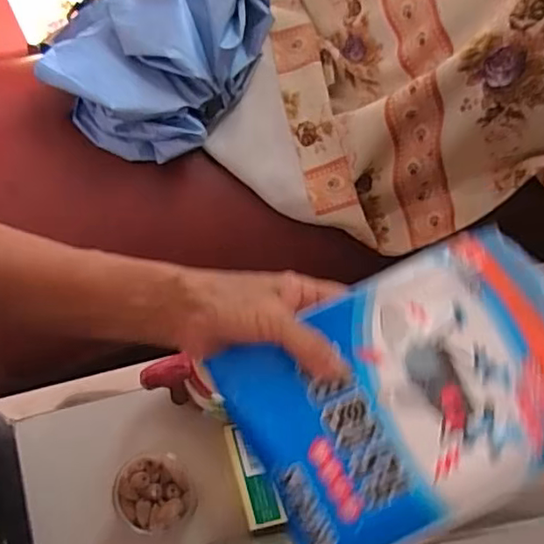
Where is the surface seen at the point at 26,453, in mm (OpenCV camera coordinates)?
(-274, 203, 640)

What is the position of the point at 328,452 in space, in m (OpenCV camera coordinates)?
(0.031, 0.105, 0.352)

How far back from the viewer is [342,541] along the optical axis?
0.334m

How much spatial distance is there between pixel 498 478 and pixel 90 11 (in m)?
0.665

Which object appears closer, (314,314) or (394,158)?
(314,314)

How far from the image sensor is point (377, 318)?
0.390m

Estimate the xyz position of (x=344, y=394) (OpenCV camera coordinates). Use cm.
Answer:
(4.1, 7.5, 36.8)

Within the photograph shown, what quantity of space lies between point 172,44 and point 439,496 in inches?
21.64

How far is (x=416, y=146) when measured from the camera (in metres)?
0.703

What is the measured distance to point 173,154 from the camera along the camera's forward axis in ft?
2.435

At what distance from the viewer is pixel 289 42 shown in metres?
0.794

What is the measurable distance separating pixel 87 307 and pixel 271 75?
49.5cm

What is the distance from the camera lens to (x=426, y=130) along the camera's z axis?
688mm

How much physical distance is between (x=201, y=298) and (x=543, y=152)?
484 millimetres

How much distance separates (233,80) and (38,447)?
47.9 cm

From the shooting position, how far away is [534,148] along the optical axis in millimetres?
699

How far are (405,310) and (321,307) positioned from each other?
0.171ft

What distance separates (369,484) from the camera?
13.61 inches

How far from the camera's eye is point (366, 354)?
1.245 feet
